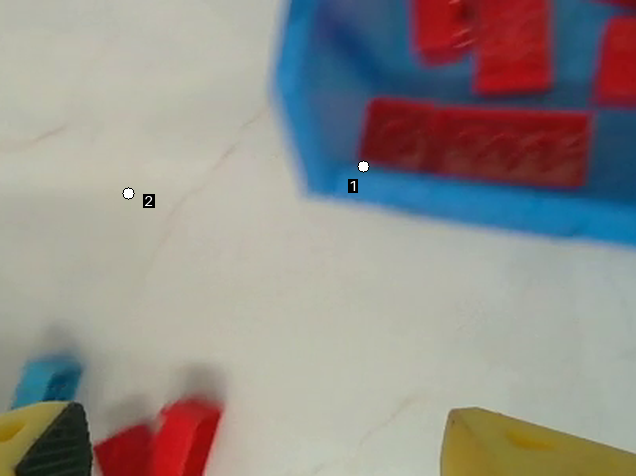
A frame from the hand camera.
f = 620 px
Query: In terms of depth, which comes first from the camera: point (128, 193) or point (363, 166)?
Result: point (363, 166)
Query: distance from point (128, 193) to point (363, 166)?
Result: 15.8 cm
